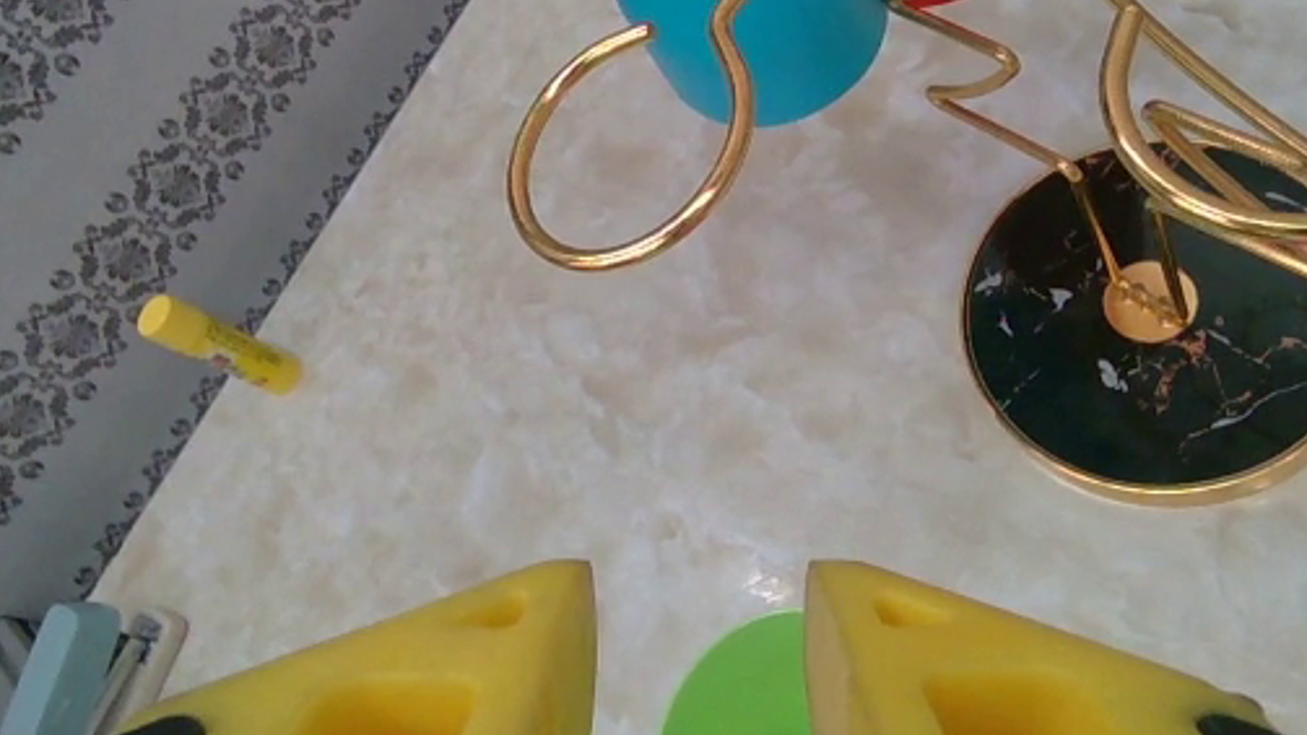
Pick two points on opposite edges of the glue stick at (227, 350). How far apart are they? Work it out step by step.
Actual size ≈ 10.5 cm
Edges: (143, 308), (294, 384)
Size in pixels = √((294 - 143)² + (384 - 308)²) = 169 px
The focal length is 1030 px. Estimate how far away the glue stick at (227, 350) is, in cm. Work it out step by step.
Depth = focal length × actual size / size in pixels = 1030 × 10.5 / 169 = 64.0 cm
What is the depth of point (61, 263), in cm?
66.3
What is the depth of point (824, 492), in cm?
45.8
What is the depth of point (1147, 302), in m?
0.407
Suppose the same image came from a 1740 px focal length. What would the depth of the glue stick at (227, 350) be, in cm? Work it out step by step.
Depth = focal length × actual size / size in pixels = 1740 × 10.5 / 169 = 108.1 cm
